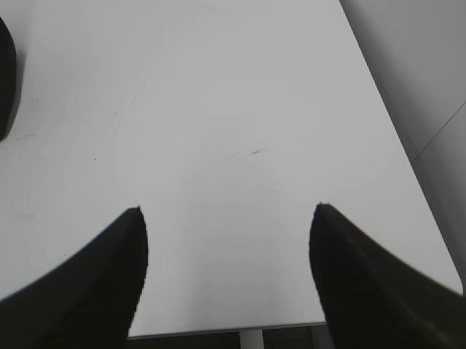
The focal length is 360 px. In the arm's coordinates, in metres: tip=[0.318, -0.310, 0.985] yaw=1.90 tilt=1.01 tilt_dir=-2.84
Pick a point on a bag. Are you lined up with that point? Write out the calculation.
Bag: pixel (6, 80)
Spot straight below the gripper: (215, 330)
Offset right in the picture ≈ -0.227 m
Offset up in the picture ≈ 0.244 m
Picture right, in the arm's axes = (cos(yaw), sin(yaw)) = (cos(1.90), sin(1.90)) = (-0.323, 0.946)
Picture up, in the arm's axes = (-sin(yaw), cos(yaw)) = (-0.946, -0.323)
Move = offset right * picture right + offset up * picture up = -0.227 * (-0.323, 0.946) + 0.244 * (-0.946, -0.323) = (-0.158, -0.294) m
New position = tip + move = (0.318, -0.310) + (-0.158, -0.294) = (0.160, -0.604) m
Distance to move = sqrt((-0.158)^2 + (-0.294)^2) = 0.334 m
Lined up (within 0.02 m)? 0.334 >= 0.02, so no
